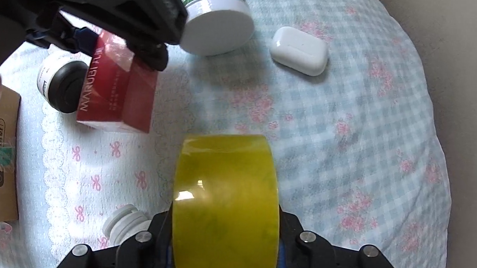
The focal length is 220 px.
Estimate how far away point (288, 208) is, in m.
0.173
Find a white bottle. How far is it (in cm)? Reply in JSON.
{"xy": [127, 220], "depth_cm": 14.7}
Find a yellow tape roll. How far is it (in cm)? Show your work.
Pixel: (225, 231)
Edge pixels: (172, 214), (279, 214)
Apparent size = 279 − 172 = 107 px
Actual size ≈ 4.1 cm
Distance = focal length × actual size ÷ apparent size = 220 × 4.1 ÷ 107 = 8.4 cm
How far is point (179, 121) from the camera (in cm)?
19.0
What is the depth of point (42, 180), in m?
0.176
